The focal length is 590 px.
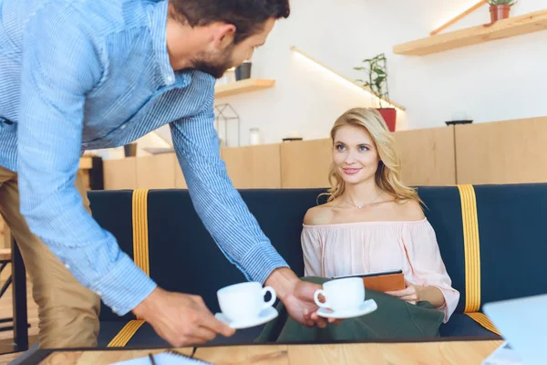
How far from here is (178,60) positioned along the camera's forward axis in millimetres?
1184

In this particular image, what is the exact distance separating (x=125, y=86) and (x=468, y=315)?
144 centimetres

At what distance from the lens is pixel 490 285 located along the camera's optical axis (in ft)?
6.70

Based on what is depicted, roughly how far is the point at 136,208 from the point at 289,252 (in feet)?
1.90

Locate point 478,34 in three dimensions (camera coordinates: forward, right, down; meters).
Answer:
(3.14, 1.09, -0.79)

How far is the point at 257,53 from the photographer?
17.4 ft

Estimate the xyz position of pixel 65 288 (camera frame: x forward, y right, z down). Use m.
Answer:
(1.45, -0.51, 0.26)

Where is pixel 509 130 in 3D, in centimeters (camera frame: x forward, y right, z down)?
(283, 113, -25)

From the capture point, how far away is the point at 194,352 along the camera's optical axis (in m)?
1.06

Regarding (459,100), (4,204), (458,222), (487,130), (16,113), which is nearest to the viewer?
(16,113)

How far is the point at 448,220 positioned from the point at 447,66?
5.78 ft

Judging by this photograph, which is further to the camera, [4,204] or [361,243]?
[361,243]

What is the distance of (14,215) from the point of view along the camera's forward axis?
1.47 meters

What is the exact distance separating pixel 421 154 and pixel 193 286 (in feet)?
5.34

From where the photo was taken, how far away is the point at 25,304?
2445 millimetres

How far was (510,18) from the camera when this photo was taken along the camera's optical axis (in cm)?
299

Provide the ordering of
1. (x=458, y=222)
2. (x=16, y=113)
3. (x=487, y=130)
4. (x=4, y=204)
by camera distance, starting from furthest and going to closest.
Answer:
(x=487, y=130), (x=458, y=222), (x=4, y=204), (x=16, y=113)

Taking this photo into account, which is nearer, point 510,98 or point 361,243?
point 361,243

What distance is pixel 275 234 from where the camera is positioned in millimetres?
2127

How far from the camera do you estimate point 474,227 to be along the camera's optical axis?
81.3 inches

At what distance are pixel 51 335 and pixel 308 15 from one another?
383 centimetres

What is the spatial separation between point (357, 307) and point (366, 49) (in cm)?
333

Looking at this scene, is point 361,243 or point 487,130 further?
point 487,130
